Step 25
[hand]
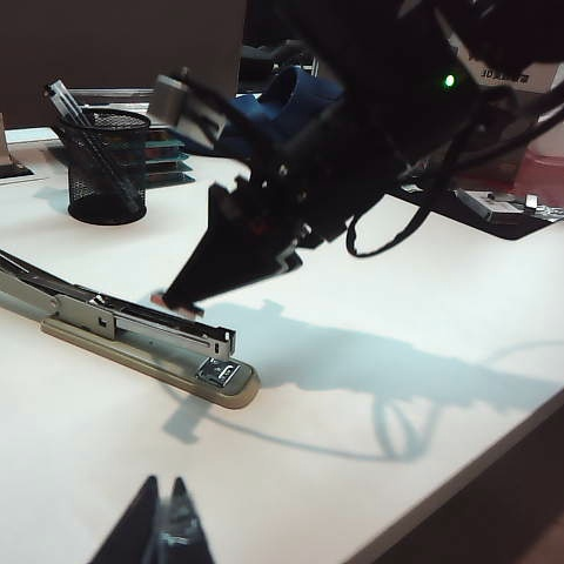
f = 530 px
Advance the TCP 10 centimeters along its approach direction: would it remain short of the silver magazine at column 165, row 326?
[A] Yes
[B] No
A
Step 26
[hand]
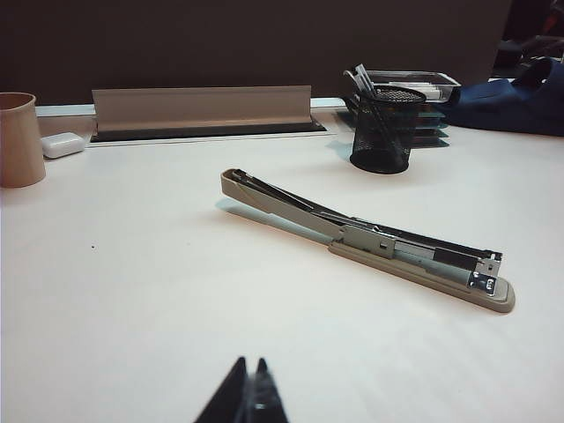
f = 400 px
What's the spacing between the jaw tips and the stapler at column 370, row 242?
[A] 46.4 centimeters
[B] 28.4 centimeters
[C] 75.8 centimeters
B
